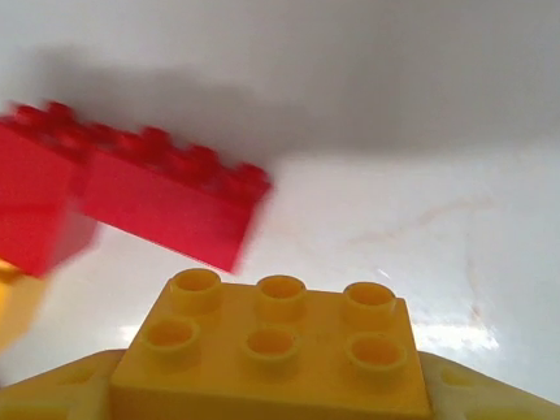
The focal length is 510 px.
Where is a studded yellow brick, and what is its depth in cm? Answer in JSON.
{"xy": [273, 385], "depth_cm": 7.6}
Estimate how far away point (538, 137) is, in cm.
14.3
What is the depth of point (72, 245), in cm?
15.6
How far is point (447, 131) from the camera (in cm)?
14.7
